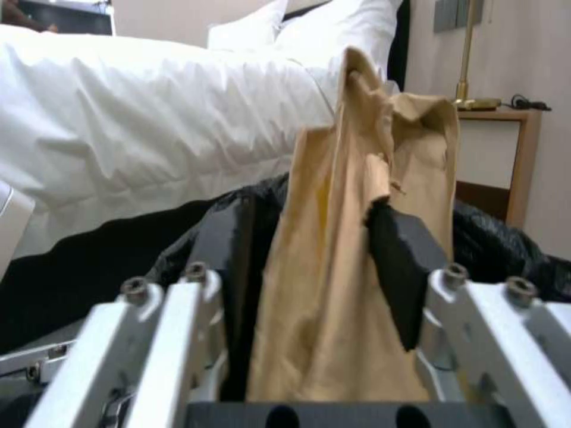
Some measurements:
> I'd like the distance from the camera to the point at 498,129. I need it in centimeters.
Around 83.6 centimeters.
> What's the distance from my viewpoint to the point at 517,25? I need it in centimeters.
Around 104.3 centimeters.
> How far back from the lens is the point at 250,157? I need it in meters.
Around 0.674 meters.
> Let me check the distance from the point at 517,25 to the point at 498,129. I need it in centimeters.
Around 44.4 centimeters.
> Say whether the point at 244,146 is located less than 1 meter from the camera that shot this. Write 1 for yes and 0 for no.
1
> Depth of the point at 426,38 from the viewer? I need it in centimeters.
Around 125.2 centimeters.
